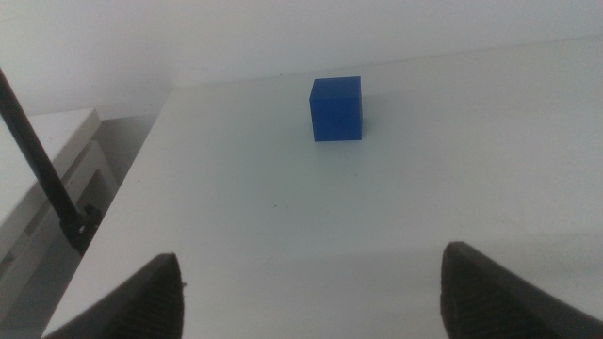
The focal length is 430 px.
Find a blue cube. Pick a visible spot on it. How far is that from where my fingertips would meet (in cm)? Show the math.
Where the fingertips would meet: at (315, 280), depth ≈ 11.9 cm
Blue cube: at (336, 109), depth ≈ 40.8 cm
Forward = object depth − fingertip depth = 40.8 − 11.9 = 28.9 cm
Right of the fingertips ≈ 3.1 cm
Down from the fingertips ≈ -8.9 cm
Total distance = √(forward² + right² + down²) = √(28.9² + 3.1² + (-8.9)²) = 30.4 cm
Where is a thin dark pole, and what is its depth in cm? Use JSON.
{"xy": [42, 165], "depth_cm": 41.3}
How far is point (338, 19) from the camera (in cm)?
56.1
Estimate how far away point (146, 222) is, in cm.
36.7
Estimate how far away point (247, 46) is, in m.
0.581
